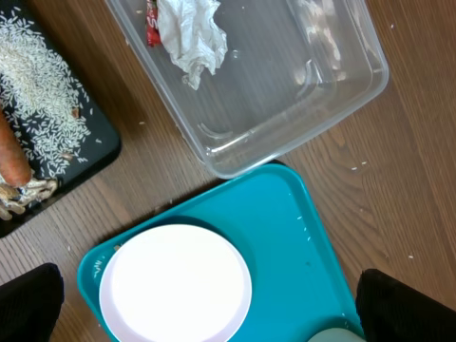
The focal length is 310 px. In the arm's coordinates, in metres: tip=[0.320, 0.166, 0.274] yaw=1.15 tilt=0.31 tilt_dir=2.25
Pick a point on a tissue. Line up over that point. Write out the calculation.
Tissue: pixel (194, 39)
Where the gripper would land: (175, 158)
Offset right in the picture ≈ 0.017 m
Offset up in the picture ≈ 0.124 m
Picture right, in the arm's axes = (cos(yaw), sin(yaw)) = (cos(1.15), sin(1.15)) = (0.408, 0.913)
Picture up, in the arm's axes = (-sin(yaw), cos(yaw)) = (-0.913, 0.408)
Move = offset right × picture right + offset up × picture up = 0.017 × (0.408, 0.913) + 0.124 × (-0.913, 0.408) = (-0.106, 0.066) m
New position = tip + move = (0.320, 0.166) + (-0.106, 0.066) = (0.214, 0.232) m
Length of the move = √((-0.106)² + 0.066²) = 0.125 m
Lined up before moving (within 0.02 m)? 0.125 ≥ 0.02, so no
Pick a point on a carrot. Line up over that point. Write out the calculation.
Carrot: pixel (8, 153)
Where the gripper would land: (175, 158)
Offset right in the picture ≈ -0.175 m
Offset up in the picture ≈ 0.010 m
Picture right, in the arm's axes = (cos(yaw), sin(yaw)) = (cos(1.15), sin(1.15)) = (0.408, 0.913)
Picture up, in the arm's axes = (-sin(yaw), cos(yaw)) = (-0.913, 0.408)
Move = offset right × picture right + offset up × picture up = -0.175 × (0.408, 0.913) + 0.010 × (-0.913, 0.408) = (-0.081, -0.156) m
New position = tip + move = (0.320, 0.166) + (-0.081, -0.156) = (0.239, 0.010) m
Length of the move = √((-0.081)² + (-0.156)²) = 0.176 m
Lined up before moving (within 0.02 m)? 0.176 ≥ 0.02, so no
